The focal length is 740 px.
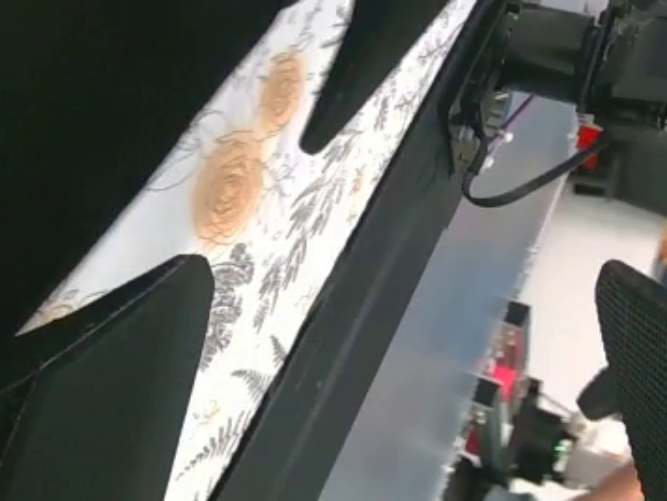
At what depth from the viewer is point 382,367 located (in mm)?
492

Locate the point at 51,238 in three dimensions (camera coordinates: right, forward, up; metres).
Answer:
(-0.071, 0.193, 0.004)

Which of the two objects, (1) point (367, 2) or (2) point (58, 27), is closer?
(1) point (367, 2)

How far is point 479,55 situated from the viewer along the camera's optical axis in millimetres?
456

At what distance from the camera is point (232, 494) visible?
1.124 feet

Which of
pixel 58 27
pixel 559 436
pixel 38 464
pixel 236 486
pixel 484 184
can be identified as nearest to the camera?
pixel 38 464

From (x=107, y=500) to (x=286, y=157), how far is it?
198 millimetres

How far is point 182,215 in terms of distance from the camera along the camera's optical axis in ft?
0.797

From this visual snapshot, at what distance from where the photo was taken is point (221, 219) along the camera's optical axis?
264 mm

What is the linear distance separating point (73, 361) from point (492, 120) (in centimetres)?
47.1

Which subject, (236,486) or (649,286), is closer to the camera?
(649,286)

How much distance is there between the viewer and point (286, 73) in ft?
0.893

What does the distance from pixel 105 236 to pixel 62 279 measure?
0.056 feet

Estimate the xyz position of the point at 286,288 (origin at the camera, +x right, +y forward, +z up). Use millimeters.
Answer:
(-20, 328, -16)

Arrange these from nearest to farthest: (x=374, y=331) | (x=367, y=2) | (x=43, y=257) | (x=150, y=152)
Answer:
(x=367, y=2) → (x=43, y=257) → (x=150, y=152) → (x=374, y=331)

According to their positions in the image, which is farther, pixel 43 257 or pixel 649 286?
pixel 43 257

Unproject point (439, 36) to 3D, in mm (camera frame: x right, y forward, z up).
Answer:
(60, 404, 121)

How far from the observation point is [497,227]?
70.4 cm

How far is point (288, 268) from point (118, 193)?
123 mm

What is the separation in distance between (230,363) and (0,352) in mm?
207

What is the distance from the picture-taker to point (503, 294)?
32.90 inches

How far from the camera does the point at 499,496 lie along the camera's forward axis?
1073mm

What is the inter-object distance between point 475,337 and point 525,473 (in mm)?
454
